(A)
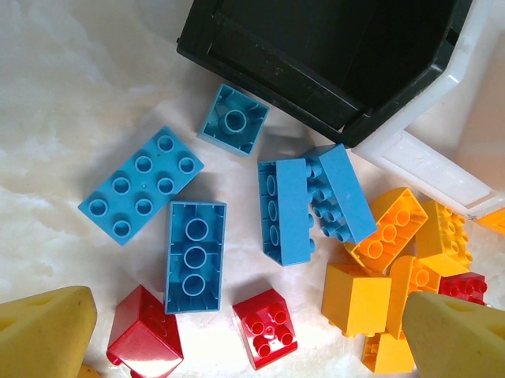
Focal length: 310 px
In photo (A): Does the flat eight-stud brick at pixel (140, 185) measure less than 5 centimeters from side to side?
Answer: Yes.
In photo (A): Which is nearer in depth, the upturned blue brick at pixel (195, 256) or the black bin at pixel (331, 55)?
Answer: upturned blue brick
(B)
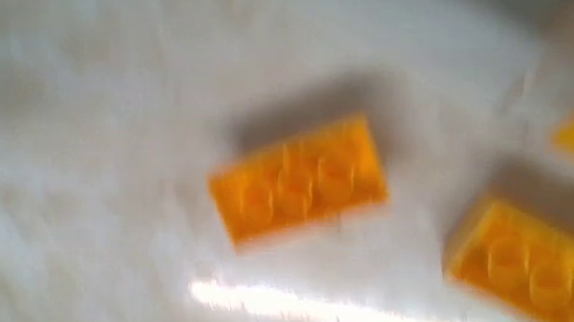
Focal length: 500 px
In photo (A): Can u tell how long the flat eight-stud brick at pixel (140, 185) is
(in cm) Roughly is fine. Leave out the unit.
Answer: 6
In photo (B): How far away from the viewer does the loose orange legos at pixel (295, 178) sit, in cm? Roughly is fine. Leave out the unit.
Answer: 18
